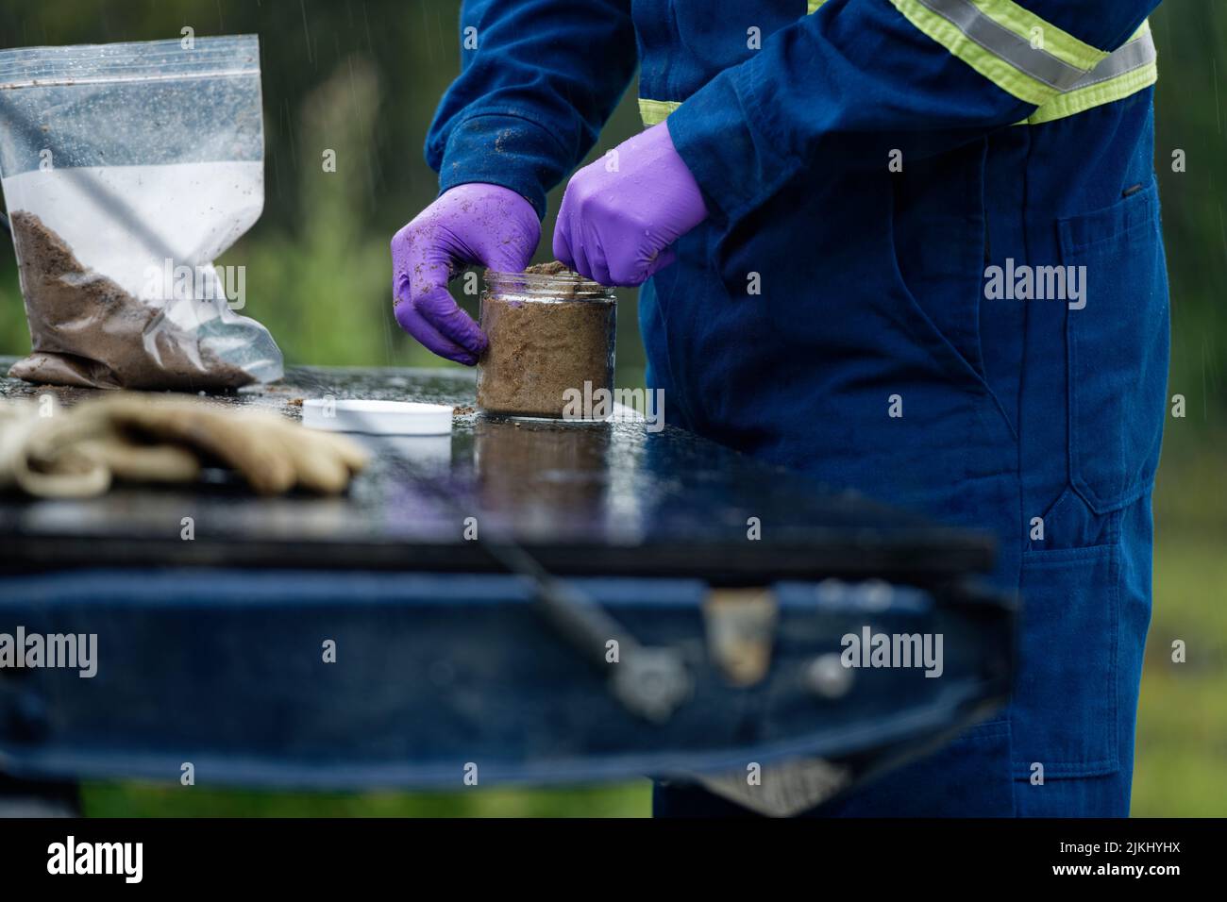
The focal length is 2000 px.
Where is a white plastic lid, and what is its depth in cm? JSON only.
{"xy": [377, 417], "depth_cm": 95.8}
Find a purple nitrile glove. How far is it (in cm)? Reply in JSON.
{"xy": [455, 248], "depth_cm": 113.1}
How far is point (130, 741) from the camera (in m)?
0.696
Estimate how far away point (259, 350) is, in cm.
116.1
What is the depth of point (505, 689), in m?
0.703
